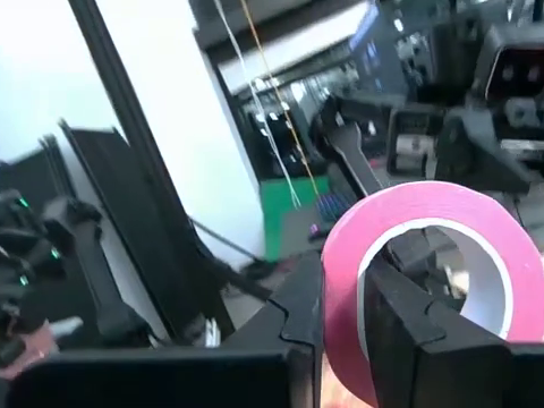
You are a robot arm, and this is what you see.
Query: Camera distance of point (151,163) (metres)?
Result: About 0.64 metres.
Query: Which object, point (244,336) or point (18,183), has more distance to the camera?
Result: Point (18,183).
Query: Which one is closer up, point (404,264) or point (256,251)?
Result: Point (404,264).
Query: Camera distance of point (49,76) (metres)?
Result: About 2.60 metres.
Query: Judge whether point (290,119) lies more than 7.7 metres away from the camera.
Result: Nope.
